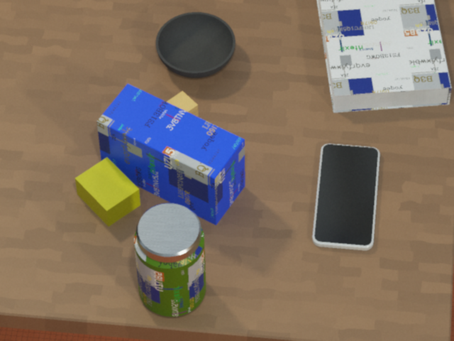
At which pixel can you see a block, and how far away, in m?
(108,192), 2.020 m

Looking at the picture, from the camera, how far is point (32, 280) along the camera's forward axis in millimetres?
1988

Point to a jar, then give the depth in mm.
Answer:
(170, 259), 1867 mm

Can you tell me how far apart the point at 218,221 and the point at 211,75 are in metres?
0.21

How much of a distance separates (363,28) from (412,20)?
60 mm

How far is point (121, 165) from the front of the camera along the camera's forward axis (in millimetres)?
2048

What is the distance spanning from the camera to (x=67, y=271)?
2.00m

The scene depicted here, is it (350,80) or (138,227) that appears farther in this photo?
(350,80)

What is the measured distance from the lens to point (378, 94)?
2106mm

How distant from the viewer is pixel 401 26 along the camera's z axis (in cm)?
215.9

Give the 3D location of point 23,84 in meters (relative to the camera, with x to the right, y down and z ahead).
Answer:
(-0.244, -0.103, 2.154)

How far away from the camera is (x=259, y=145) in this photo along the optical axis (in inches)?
82.52

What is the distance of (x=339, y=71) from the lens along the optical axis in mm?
2119

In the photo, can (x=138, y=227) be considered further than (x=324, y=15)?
No

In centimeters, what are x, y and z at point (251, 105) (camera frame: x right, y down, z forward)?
(2.9, -7.7, 213.1)

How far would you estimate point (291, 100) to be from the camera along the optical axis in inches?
84.06

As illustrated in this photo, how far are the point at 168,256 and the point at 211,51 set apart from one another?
393mm

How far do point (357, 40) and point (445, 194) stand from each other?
0.23 meters
